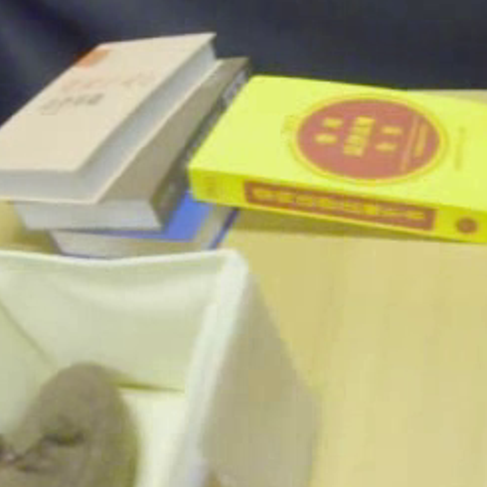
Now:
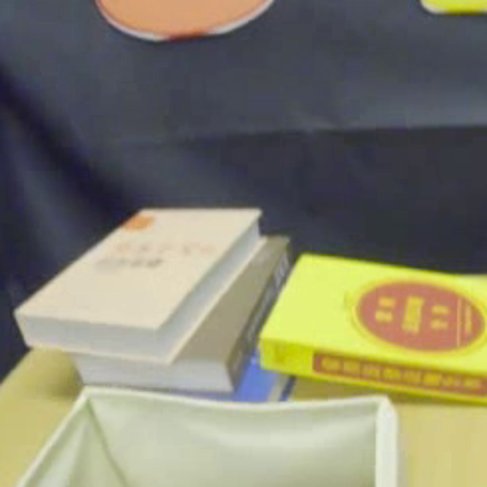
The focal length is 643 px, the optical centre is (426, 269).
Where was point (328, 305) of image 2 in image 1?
[268, 129]
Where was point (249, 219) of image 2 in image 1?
[200, 44]
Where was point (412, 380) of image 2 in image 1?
[348, 210]
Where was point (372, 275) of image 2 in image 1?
[322, 94]
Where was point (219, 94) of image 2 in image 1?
out of view
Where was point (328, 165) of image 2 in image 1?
out of view
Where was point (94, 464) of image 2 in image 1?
out of view
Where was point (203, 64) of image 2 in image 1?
out of view
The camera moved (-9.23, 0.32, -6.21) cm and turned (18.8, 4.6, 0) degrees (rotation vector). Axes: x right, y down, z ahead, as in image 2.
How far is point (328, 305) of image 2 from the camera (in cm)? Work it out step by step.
Match in image 1: (268, 129)
Lens distortion: too large to triangulate
Estimated depth ≈ 62.2 cm
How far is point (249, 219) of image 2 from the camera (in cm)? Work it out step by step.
Match in image 1: (200, 44)
Lens distortion: too large to triangulate
Estimated depth ≈ 74.3 cm
